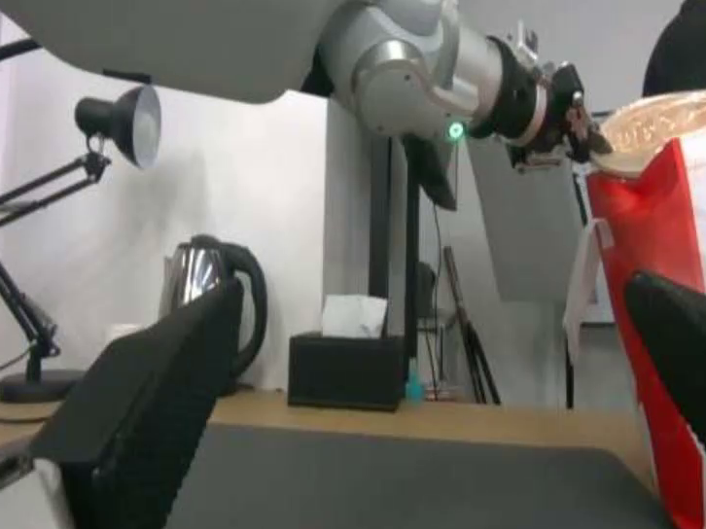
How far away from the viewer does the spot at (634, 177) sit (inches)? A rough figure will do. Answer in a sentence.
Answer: In camera coordinates, the spot at (634, 177) has a depth of 16 in.
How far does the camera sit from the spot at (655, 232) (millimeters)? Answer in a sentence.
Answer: The spot at (655, 232) lies at roughly 389 mm from the camera.
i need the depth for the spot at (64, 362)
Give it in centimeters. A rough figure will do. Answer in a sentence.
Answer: The depth of the spot at (64, 362) is 116 cm.
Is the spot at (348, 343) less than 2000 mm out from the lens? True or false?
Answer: true
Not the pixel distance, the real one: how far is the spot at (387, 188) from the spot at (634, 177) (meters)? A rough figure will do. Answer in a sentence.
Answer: The distance from the spot at (387, 188) to the spot at (634, 177) is 0.69 m.
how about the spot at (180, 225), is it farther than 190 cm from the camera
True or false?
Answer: false
